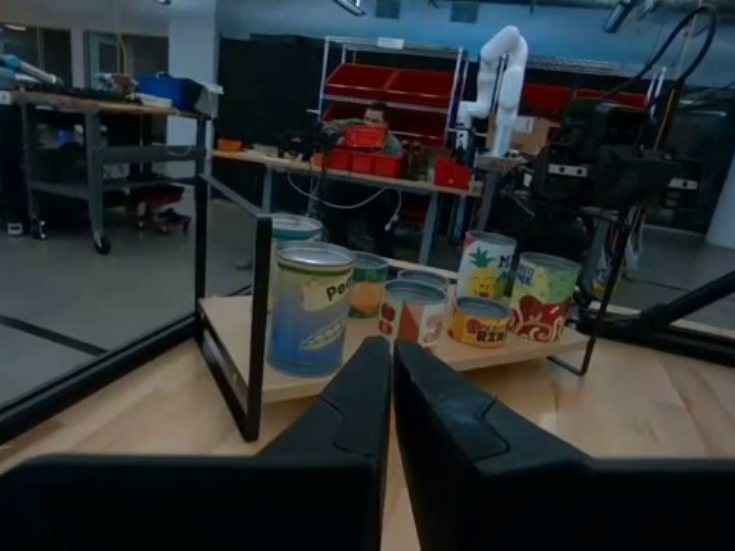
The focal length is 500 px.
Input: Tell me the distance from the viewpoint to the spot at (181, 201). [centimetres] Round it. Digits only.
Output: 422
Input: Find the real distance, not the image one, between the spot at (32, 133) and the spot at (669, 410). [centimetres] Round it. Digits only.
Output: 404
Input: I need to know: is the spot at (669, 410) nearer the camera than the spot at (32, 133) is? Write 1 for yes and 0 for no.
Output: 1
Input: Which lies at the greater depth: the spot at (198, 107) or the spot at (555, 375)?
Output: spot at (198, 107)
Input: Camera distance of the spot at (218, 253) (centimetres)? Round it. Digits only.
Output: 322
Input: Along the viewing direction, how far away is the spot at (391, 248) (centimetres)? Round it. Digits only.
Output: 354
Input: Could you work out the distance between the spot at (181, 201) and the spot at (198, 107) (centimetres)? Round it. Digits only.
Output: 88
